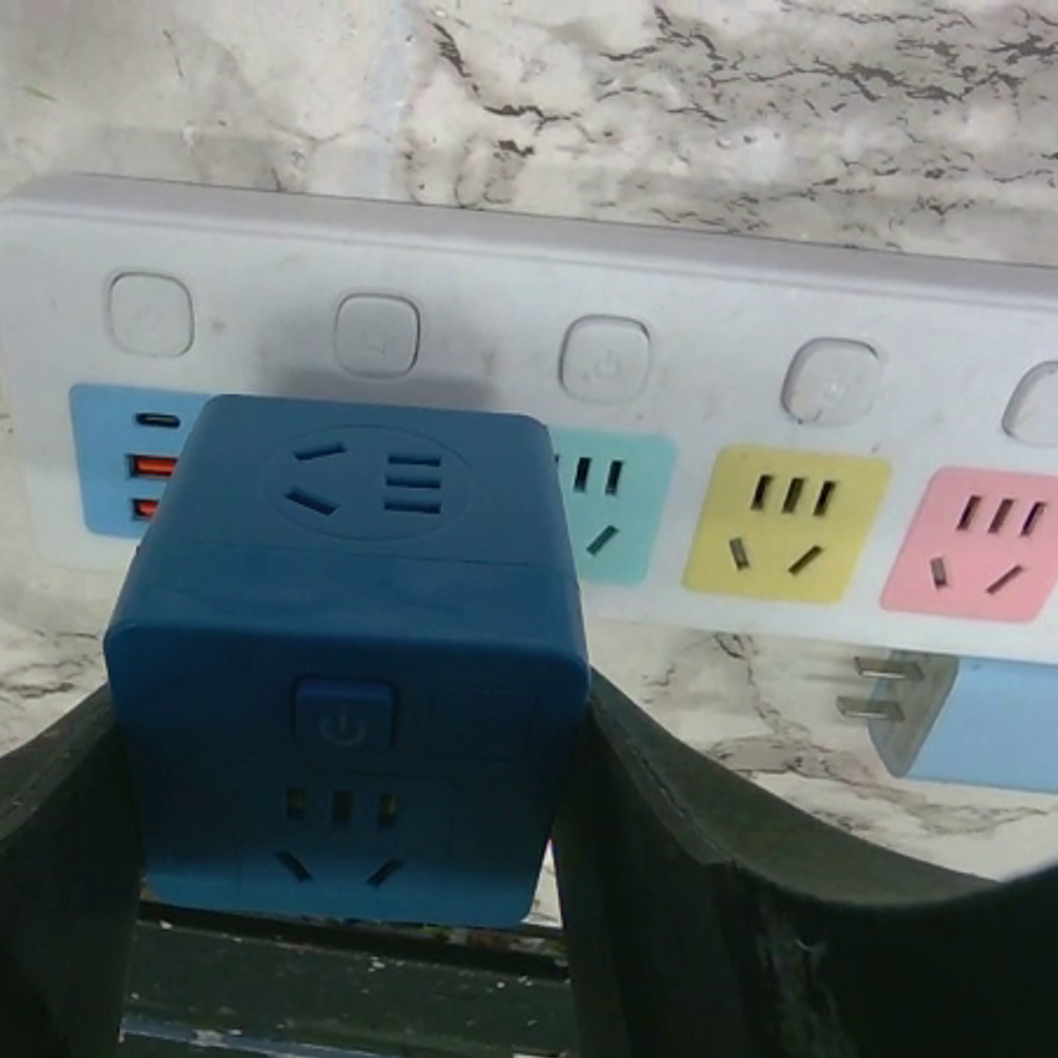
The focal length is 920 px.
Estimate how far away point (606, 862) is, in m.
0.113
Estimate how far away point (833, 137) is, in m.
0.173
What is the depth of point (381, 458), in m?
0.141
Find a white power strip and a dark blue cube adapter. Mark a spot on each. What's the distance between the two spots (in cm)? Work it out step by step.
White power strip: pixel (761, 353), depth ≈ 16.6 cm
Dark blue cube adapter: pixel (348, 669), depth ≈ 11.3 cm
Offset across the image ≈ 8.8 cm
Depth offset = 16.6 - 11.3 = 5.3 cm
Straight-line distance = √(offset across the image² + depth offset²) = √(8.8² + 5.3²) = 10.3 cm
